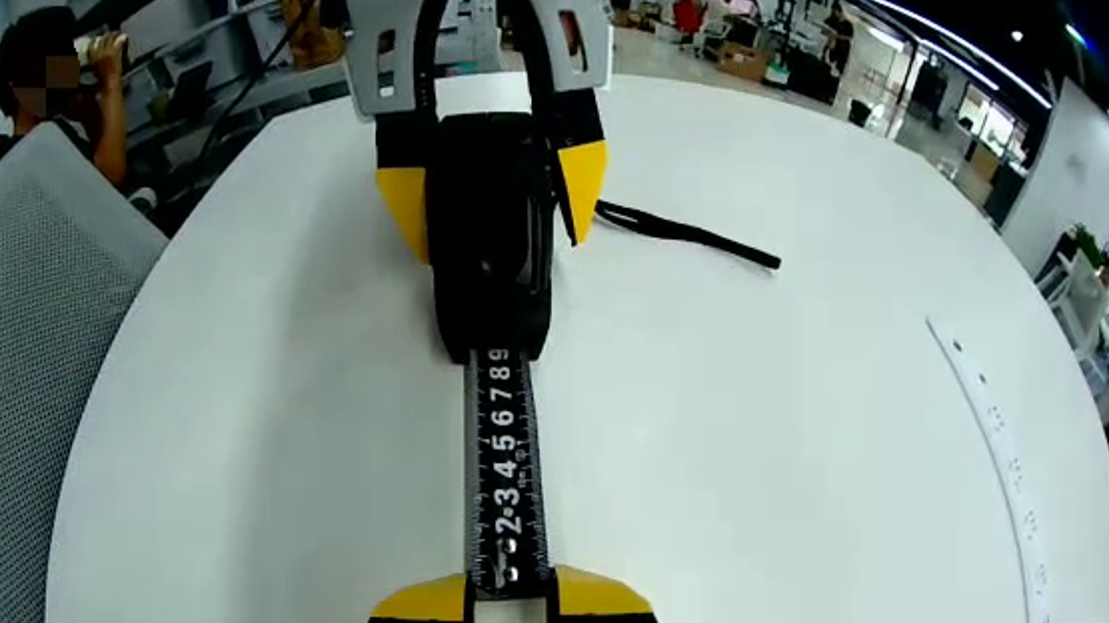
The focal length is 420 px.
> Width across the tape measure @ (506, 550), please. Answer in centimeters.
Around 2.3 centimeters
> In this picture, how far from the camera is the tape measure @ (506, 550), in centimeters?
Around 12.0 centimeters
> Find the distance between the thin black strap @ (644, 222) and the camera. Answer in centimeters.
Around 22.4 centimeters
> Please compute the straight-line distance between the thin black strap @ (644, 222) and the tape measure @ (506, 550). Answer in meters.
Around 0.191 meters
